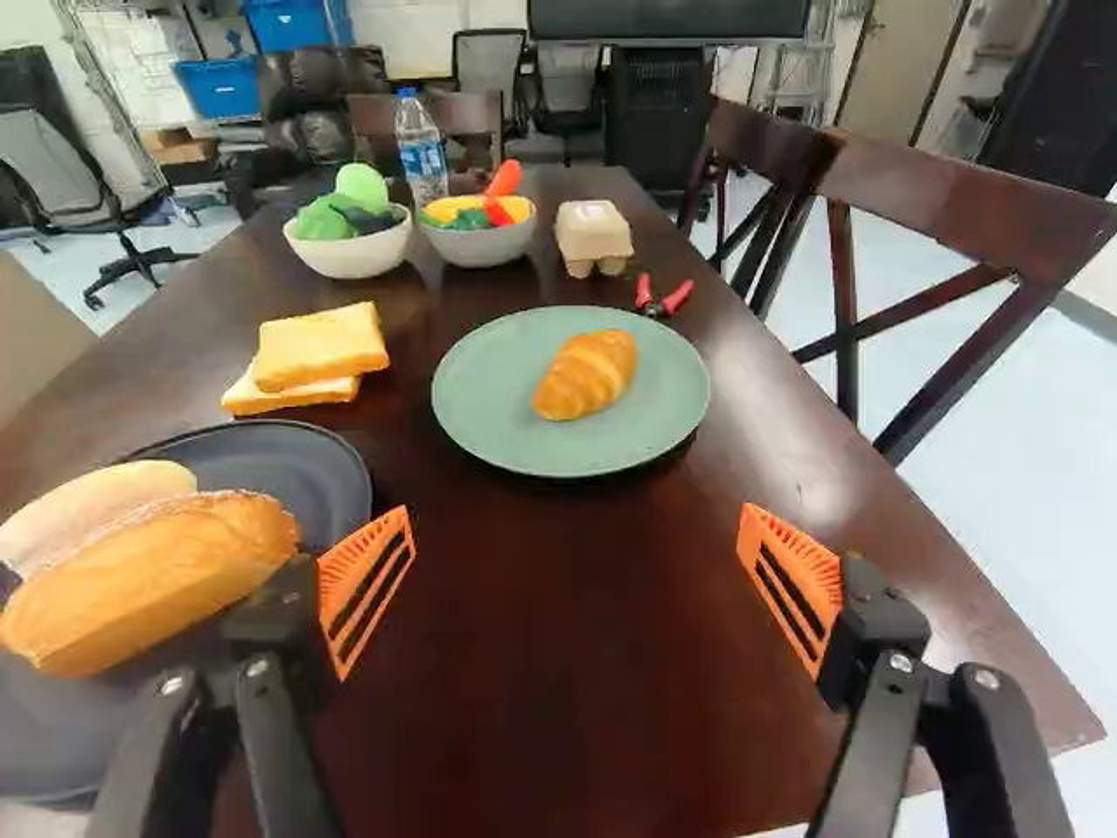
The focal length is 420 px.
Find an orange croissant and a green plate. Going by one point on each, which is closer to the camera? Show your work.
Orange croissant: at (590, 370), depth: about 35.6 cm
Green plate: at (486, 376), depth: about 40.5 cm
Depths: 35.6 < 40.5
Closer to the camera: orange croissant
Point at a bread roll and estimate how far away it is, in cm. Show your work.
Position in the image: (177, 559)
Edge pixels: (118, 521), (176, 633)
Apparent size = sqrt((176 - 118)^2 + (633 - 521)^2) = 126 px
Physical size: about 6.6 cm
Distance from the camera = focal length * physical size / apparent size = 420 * 6.6 / 126 = 22.0 cm
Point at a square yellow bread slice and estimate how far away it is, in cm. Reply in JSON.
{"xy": [327, 344], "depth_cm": 39.4}
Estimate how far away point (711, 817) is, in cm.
18.0
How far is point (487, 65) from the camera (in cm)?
234.9
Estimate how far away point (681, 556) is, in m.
0.272
